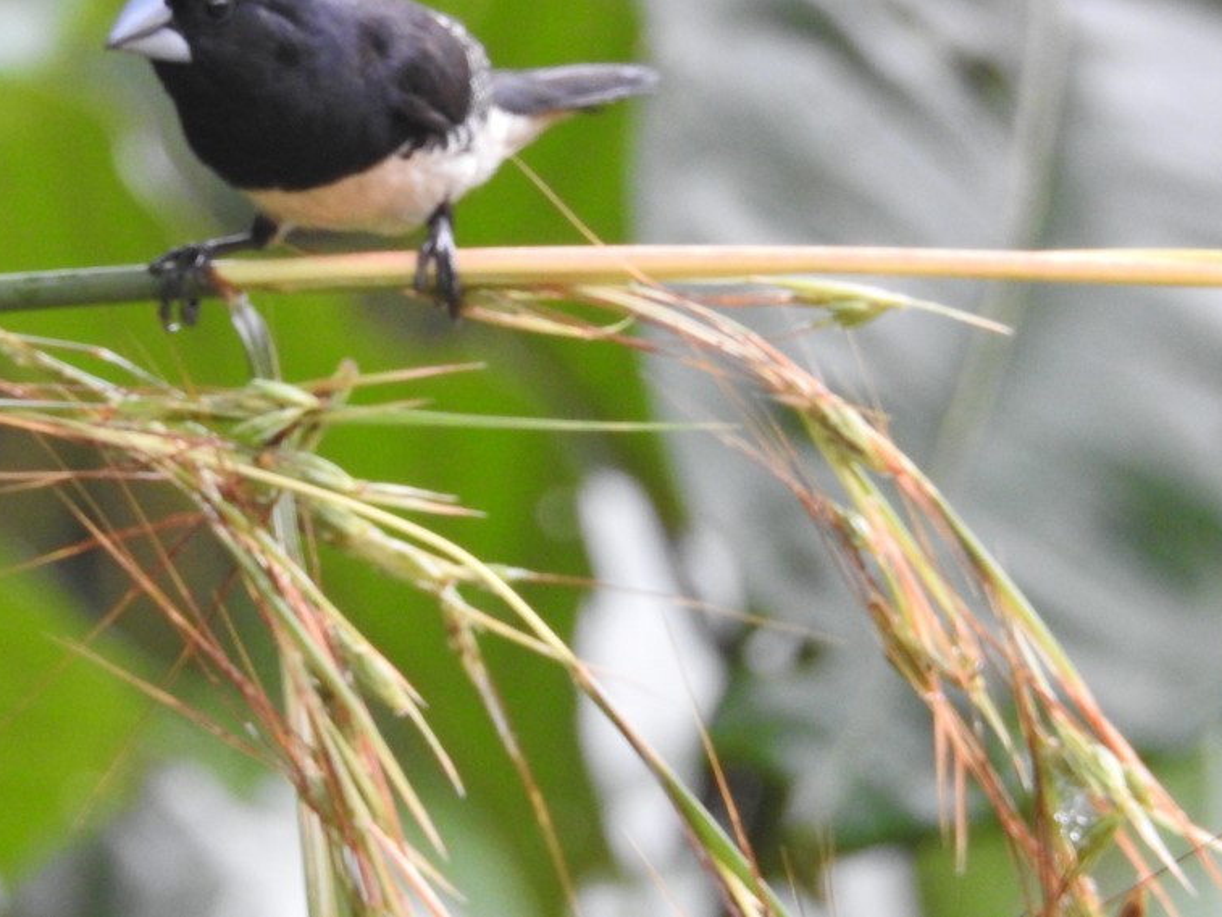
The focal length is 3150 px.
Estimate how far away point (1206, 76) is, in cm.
68.3
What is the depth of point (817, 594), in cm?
58.2
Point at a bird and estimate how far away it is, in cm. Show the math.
Pixel: (334, 107)
Edges: (105, 44), (644, 91)
Apparent span = sqrt((644 - 105)^2 + (91 - 44)^2) = 541 px
Physical span: about 9.2 cm
Distance = focal length * physical span / apparent span = 3150 * 9.2 / 541 = 53.6 cm
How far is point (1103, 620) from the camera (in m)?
0.571
